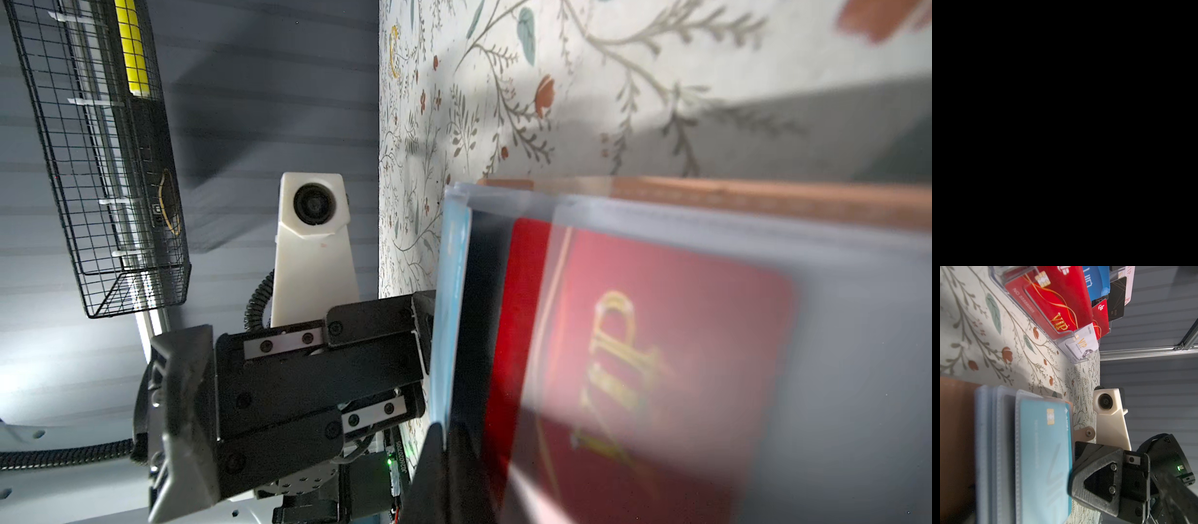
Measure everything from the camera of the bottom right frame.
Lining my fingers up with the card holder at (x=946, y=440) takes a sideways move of 0.065 metres to the left.
